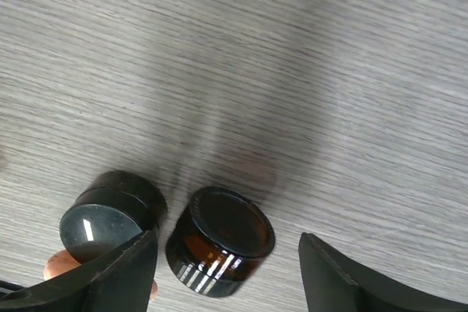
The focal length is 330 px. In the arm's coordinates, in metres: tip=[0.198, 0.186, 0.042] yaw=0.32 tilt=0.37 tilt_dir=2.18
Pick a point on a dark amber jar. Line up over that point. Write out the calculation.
Dark amber jar: pixel (220, 238)
Where the gripper would land: (226, 239)
Offset right in the picture ≈ -0.001 m
Offset up in the picture ≈ 0.007 m
Picture right, in the arm's axes = (cos(yaw), sin(yaw)) = (cos(0.32), sin(0.32)) = (0.949, 0.315)
Picture up, in the arm's axes = (-sin(yaw), cos(yaw)) = (-0.315, 0.949)
Move = offset right × picture right + offset up × picture up = -0.001 × (0.949, 0.315) + 0.007 × (-0.315, 0.949) = (-0.003, 0.006) m
Goal = tip + move = (0.198, 0.186) + (-0.003, 0.006) = (0.195, 0.192) m
Distance to move = √((-0.003)² + 0.006²) = 0.007 m
Lined up already (within 0.02 m)? 0.007 < 0.02, so yes
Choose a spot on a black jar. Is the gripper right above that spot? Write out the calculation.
Black jar: pixel (114, 219)
Where the gripper would land: (226, 239)
Offset right in the picture ≈ -0.051 m
Offset up in the picture ≈ 0.009 m
Picture right, in the arm's axes = (cos(yaw), sin(yaw)) = (cos(0.32), sin(0.32)) = (0.949, 0.315)
Picture up, in the arm's axes = (-sin(yaw), cos(yaw)) = (-0.315, 0.949)
Move = offset right × picture right + offset up × picture up = -0.051 × (0.949, 0.315) + 0.009 × (-0.315, 0.949) = (-0.051, -0.008) m
Goal = tip + move = (0.198, 0.186) + (-0.051, -0.008) = (0.147, 0.178) m
Distance to move = √((-0.051)² + (-0.008)²) = 0.052 m
Lined up (within 0.02 m)? 0.052 ≥ 0.02, so no
